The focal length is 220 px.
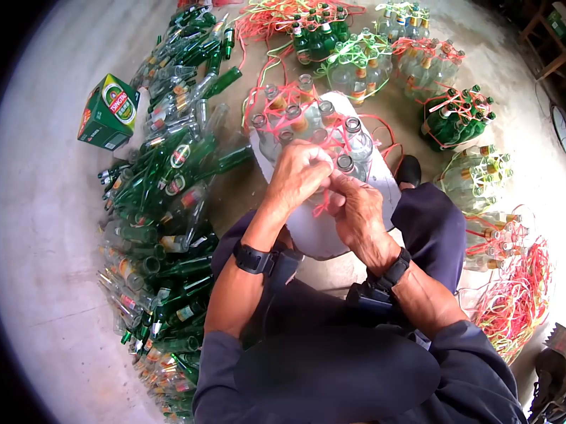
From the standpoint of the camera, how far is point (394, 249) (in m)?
0.270

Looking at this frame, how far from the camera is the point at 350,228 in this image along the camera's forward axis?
11.63 inches

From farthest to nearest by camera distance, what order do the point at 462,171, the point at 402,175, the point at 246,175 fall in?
the point at 246,175 > the point at 402,175 > the point at 462,171

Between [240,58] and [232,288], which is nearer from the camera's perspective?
[232,288]

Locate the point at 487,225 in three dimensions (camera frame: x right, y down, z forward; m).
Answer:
(0.659, 0.045, 0.478)

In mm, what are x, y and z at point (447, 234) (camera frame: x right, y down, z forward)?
(267, 39, 283)

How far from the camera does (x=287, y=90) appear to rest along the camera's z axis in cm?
37.6

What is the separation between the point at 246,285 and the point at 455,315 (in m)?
0.323

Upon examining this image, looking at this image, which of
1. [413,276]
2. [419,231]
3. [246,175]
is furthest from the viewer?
[246,175]

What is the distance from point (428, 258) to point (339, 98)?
1.673 feet

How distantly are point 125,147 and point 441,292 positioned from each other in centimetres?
130.4

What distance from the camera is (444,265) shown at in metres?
0.289

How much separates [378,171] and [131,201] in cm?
92.0

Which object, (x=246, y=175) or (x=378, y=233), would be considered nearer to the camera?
(x=378, y=233)

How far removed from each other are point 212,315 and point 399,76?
3.400ft

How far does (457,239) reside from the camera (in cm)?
27.8

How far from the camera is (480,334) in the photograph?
0.606 feet

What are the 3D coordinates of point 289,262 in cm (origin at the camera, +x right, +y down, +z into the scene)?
(0.9, 7.1, 30.5)

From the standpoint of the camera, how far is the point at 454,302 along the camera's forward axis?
9.06 inches

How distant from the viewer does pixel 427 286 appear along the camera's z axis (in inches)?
9.90

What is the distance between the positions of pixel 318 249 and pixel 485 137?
36.58 inches

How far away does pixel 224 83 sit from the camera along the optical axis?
92.3cm

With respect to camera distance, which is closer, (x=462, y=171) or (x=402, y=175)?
(x=462, y=171)
